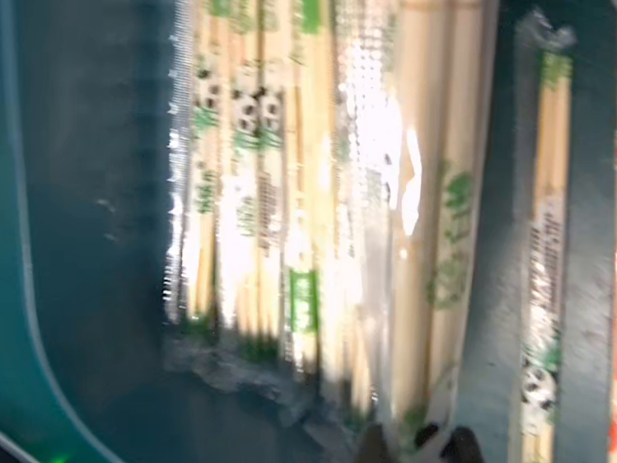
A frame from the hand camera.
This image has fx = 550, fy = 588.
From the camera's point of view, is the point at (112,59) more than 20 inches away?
no
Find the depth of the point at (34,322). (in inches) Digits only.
10
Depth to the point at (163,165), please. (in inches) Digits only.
11
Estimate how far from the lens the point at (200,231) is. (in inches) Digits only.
10
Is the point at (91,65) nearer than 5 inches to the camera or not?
no
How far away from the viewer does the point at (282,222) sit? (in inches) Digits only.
9
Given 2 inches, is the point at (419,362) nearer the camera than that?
no
